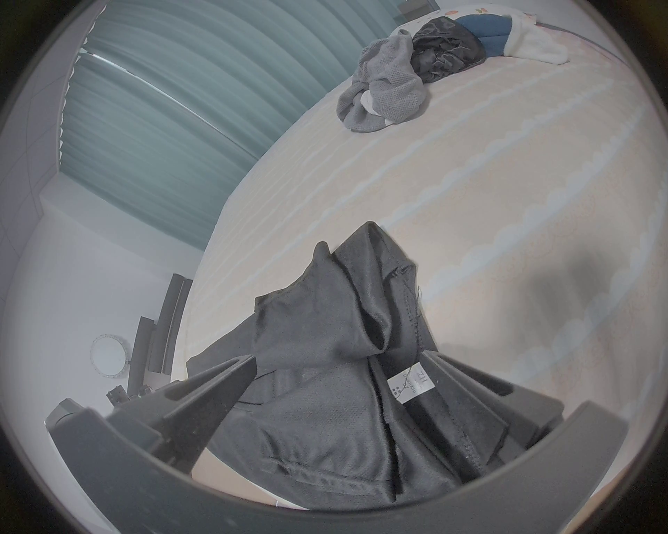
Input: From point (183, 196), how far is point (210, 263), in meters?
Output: 1.544
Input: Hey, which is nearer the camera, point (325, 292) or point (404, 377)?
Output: point (404, 377)
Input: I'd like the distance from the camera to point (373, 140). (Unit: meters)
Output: 0.242
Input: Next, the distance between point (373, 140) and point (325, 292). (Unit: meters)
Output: 0.243
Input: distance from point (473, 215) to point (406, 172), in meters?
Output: 0.092
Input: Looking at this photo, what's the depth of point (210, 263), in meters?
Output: 0.670
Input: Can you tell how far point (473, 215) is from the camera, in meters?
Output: 0.115
